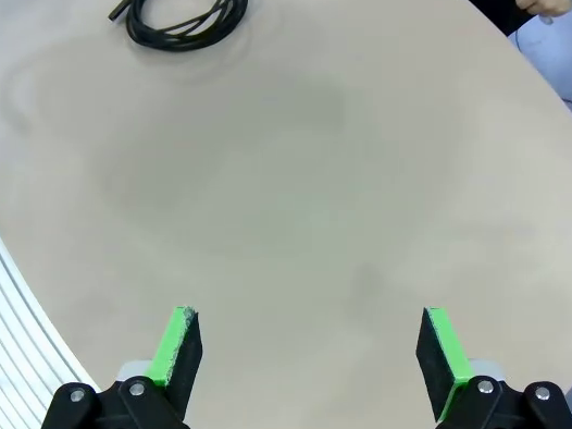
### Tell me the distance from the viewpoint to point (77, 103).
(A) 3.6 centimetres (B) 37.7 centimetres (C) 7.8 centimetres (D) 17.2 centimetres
B

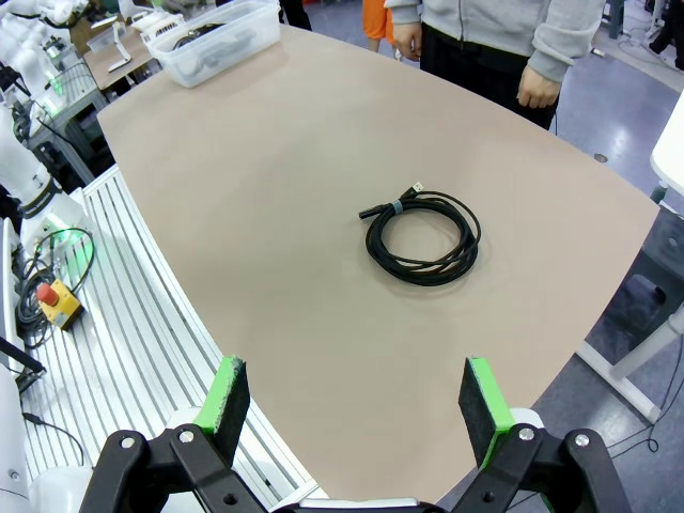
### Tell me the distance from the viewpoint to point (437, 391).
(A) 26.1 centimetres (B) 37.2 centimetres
B

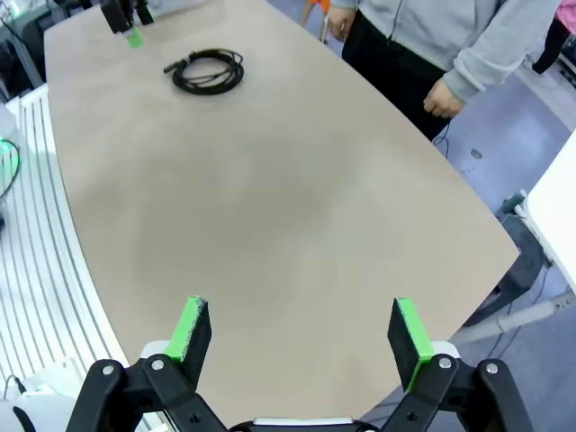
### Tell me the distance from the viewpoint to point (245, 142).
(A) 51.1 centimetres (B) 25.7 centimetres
A

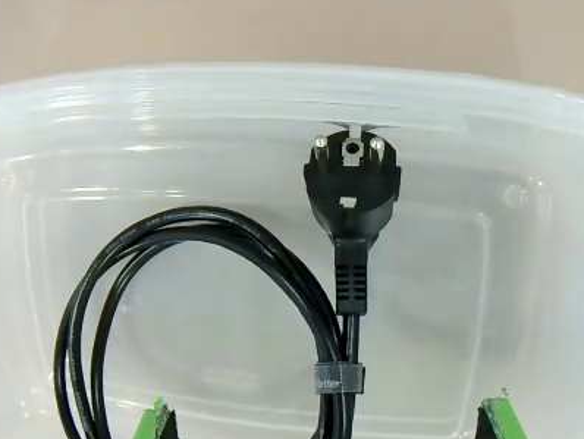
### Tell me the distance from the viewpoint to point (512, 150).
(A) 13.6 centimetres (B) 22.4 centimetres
B

